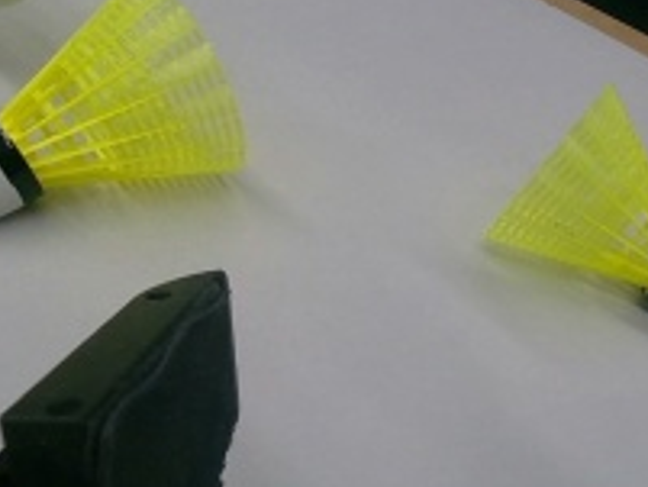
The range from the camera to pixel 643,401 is 19.3 cm.
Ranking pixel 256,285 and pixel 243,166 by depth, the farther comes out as pixel 243,166.
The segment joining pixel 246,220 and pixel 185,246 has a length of 2.3 cm.
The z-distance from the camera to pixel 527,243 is 22.7 cm.
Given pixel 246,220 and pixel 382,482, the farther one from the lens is pixel 246,220.
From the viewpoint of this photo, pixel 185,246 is 21.9 cm away.
